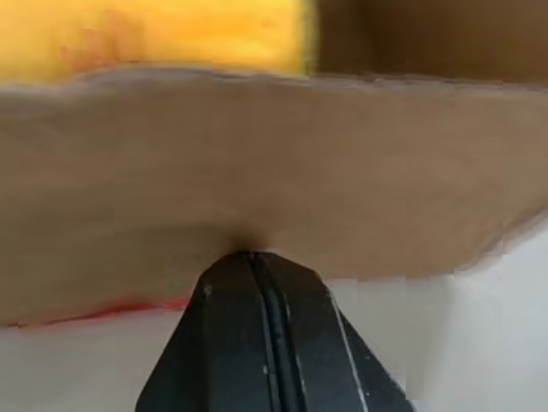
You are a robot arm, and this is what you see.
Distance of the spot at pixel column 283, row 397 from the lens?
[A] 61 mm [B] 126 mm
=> [A]
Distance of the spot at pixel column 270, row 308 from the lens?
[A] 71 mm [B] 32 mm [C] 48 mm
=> [A]
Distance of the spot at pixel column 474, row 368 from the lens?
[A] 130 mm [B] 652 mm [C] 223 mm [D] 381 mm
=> [A]
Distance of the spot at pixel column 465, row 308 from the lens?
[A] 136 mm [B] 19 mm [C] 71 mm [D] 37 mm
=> [A]
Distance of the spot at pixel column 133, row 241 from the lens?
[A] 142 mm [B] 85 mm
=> [B]
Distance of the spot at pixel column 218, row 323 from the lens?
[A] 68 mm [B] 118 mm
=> [A]
